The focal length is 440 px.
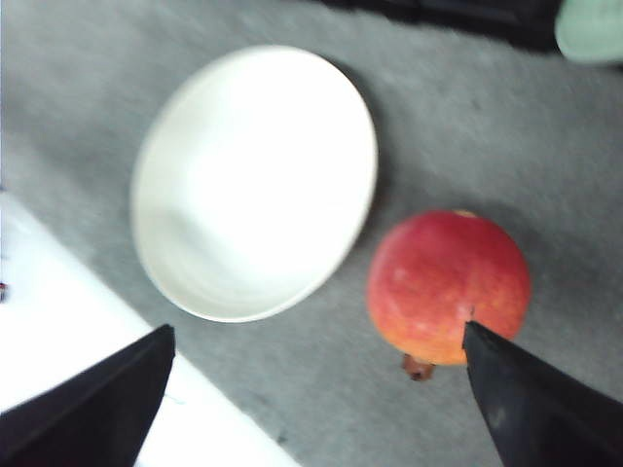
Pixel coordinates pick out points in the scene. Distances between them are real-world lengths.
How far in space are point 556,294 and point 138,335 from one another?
1.012ft

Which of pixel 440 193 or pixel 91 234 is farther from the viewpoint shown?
pixel 91 234

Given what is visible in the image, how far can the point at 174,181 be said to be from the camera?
35.9 cm

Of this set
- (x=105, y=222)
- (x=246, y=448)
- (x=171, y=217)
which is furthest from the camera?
(x=105, y=222)

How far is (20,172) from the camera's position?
0.470 m

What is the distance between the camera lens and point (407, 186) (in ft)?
0.955

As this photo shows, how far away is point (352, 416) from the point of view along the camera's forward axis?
27.8cm

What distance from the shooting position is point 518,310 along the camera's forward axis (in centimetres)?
20.1

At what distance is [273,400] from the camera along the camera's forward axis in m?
0.302

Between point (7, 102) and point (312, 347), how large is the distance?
471 millimetres

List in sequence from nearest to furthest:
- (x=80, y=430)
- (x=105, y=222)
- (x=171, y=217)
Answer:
(x=80, y=430)
(x=171, y=217)
(x=105, y=222)

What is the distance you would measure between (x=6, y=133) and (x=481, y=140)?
50.7 cm

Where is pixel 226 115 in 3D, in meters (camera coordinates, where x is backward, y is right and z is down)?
(-0.358, -0.076, -0.095)

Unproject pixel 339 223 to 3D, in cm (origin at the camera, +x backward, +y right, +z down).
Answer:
(-29.8, 1.3, -0.6)

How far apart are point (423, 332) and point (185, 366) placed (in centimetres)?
21.0

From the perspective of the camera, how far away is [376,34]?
32.3 cm

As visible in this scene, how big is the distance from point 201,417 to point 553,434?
0.289m

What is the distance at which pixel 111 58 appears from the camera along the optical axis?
44.3 cm

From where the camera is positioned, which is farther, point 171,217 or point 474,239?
point 171,217

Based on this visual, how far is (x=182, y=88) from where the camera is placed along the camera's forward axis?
0.395 metres

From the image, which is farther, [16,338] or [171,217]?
[16,338]

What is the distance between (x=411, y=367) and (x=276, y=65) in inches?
9.15

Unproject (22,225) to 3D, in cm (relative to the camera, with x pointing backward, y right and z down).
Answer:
(-45.3, -30.4, -0.7)
